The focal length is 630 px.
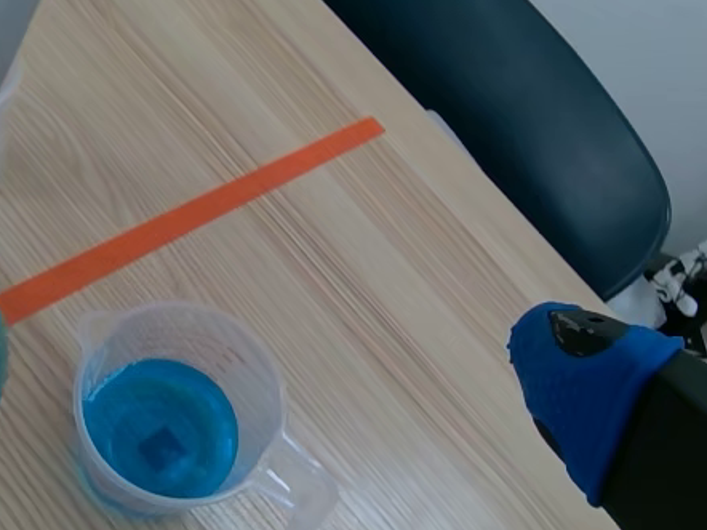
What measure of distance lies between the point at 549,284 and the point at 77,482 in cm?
41.7

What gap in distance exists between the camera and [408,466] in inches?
15.81

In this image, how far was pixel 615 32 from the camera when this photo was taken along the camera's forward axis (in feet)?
4.562

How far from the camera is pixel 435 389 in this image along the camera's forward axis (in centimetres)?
44.4

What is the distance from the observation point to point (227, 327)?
298 millimetres

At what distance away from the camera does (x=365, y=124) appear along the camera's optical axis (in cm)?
55.6

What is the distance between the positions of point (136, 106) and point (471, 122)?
34.2cm

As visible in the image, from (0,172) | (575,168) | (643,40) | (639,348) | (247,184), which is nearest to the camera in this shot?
(639,348)

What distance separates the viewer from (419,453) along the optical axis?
0.411 meters

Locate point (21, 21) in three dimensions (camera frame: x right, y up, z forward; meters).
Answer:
(-0.166, 0.122, 0.311)

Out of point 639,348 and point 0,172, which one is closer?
point 639,348

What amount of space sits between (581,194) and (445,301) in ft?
0.689

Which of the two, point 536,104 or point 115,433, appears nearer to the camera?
point 115,433

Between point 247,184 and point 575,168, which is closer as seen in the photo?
point 247,184

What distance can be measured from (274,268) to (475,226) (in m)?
0.205

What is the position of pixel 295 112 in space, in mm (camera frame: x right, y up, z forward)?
(-49, 125, 524)

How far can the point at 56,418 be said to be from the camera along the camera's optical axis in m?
0.317

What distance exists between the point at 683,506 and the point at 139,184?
1.296ft

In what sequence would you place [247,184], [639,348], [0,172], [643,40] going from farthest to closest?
1. [643,40]
2. [247,184]
3. [0,172]
4. [639,348]

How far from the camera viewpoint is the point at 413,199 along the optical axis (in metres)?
0.537

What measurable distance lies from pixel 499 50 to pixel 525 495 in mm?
427

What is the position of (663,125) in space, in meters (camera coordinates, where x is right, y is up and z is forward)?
(0.741, 0.332, 1.558)

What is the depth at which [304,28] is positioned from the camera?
58.9 centimetres
